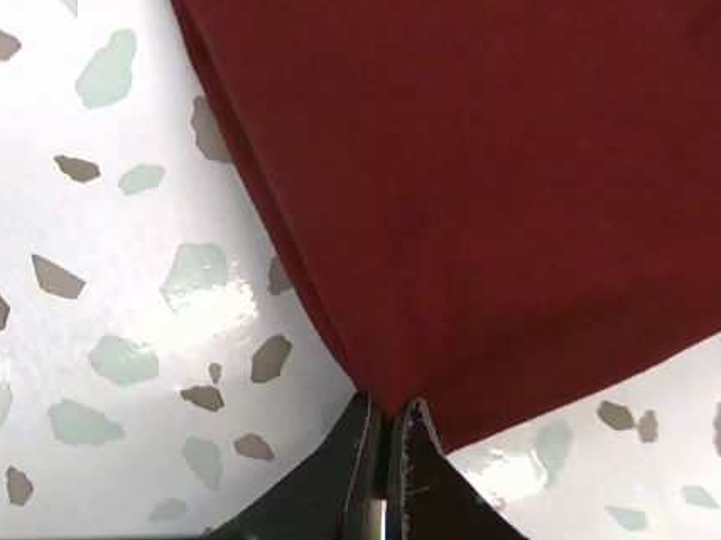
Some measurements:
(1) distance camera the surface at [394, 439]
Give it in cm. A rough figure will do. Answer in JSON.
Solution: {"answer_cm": 11}
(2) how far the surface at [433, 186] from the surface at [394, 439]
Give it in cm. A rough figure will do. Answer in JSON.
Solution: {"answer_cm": 9}
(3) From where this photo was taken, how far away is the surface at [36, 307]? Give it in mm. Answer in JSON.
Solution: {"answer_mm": 162}
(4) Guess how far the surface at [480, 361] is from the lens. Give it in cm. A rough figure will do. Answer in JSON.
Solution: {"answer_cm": 17}
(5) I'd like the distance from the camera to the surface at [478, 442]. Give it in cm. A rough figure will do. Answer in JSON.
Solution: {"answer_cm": 18}
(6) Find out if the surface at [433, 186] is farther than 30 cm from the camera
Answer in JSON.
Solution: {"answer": false}
